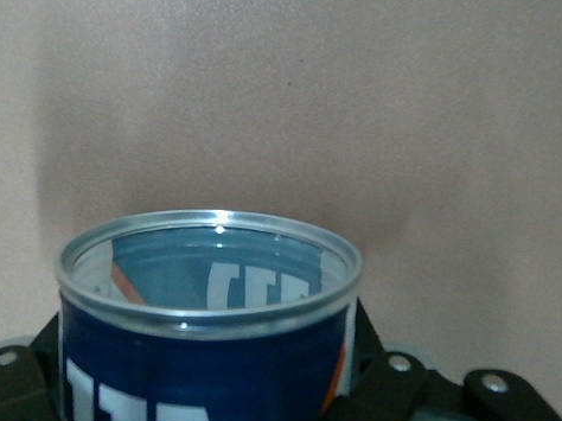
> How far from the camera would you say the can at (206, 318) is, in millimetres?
85 millimetres
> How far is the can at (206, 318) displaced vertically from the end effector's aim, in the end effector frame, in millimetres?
up by 38 millimetres
